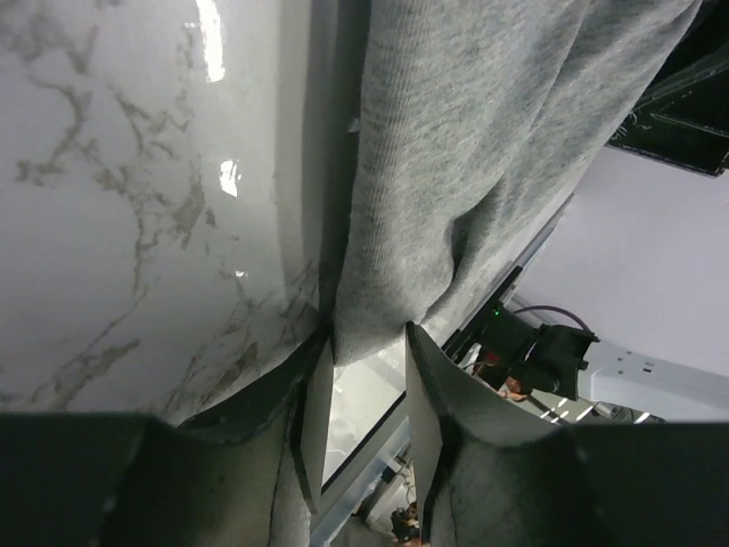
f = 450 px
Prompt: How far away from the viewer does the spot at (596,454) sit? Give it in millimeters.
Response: 32

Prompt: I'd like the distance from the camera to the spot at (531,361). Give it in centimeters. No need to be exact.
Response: 55

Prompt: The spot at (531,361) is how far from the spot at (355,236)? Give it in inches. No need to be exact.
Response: 20

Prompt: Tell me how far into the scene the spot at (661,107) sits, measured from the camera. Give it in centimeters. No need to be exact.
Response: 25

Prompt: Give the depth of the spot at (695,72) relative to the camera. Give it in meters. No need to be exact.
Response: 0.24

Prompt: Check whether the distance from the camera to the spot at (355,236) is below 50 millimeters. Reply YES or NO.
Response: NO

